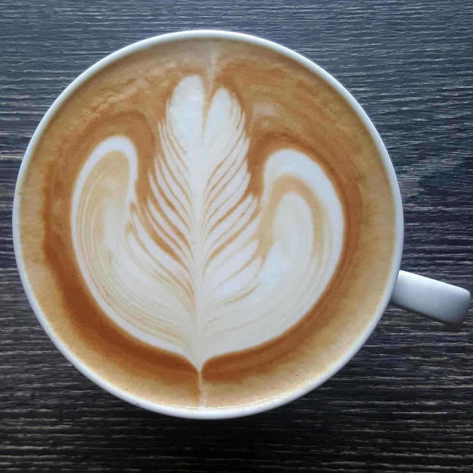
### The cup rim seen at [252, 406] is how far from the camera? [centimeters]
19.9cm

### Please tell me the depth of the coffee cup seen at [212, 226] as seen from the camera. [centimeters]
20.0cm

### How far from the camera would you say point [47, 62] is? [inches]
9.3in

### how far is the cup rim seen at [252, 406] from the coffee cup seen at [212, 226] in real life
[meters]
0.050m

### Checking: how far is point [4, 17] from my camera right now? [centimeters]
23.8cm

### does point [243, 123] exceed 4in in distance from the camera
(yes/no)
yes

